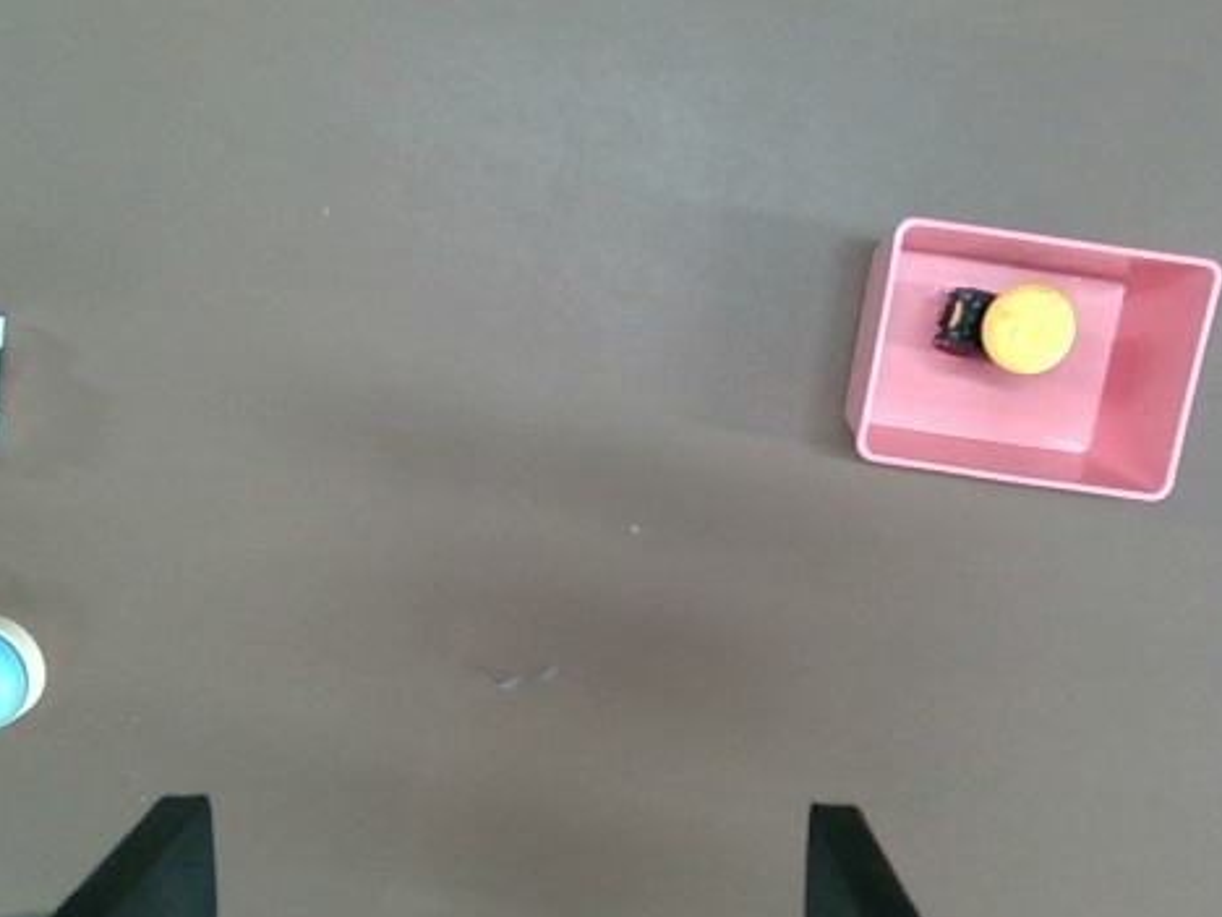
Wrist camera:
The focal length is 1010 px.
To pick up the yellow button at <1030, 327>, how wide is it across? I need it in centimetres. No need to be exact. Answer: 4 centimetres
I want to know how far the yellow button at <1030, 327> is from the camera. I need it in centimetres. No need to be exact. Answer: 43 centimetres
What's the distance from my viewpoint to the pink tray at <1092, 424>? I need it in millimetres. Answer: 515 millimetres
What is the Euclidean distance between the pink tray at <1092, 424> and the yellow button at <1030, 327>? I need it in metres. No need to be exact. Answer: 0.12 metres
